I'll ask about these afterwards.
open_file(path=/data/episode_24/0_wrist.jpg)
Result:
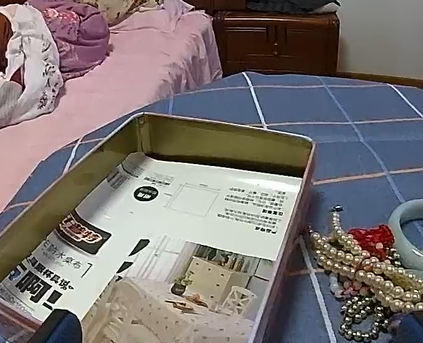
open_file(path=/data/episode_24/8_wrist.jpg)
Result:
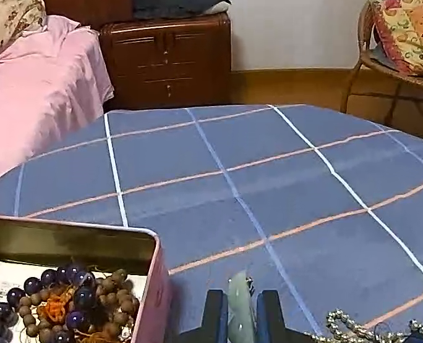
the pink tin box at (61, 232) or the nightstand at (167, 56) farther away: The nightstand
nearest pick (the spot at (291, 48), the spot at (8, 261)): The spot at (8, 261)
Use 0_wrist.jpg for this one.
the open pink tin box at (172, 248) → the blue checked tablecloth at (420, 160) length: 23.6 cm
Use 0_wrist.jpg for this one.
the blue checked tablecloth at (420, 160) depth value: 31.4 cm
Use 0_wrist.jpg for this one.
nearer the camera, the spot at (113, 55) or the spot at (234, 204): The spot at (234, 204)
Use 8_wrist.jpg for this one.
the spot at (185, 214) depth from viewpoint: 29.1 cm
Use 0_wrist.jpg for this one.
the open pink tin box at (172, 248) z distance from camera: 24.5 cm
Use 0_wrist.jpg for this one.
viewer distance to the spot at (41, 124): 78.4 cm
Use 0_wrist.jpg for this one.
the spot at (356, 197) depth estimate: 28.1 cm
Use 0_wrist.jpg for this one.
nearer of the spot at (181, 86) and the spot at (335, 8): The spot at (181, 86)
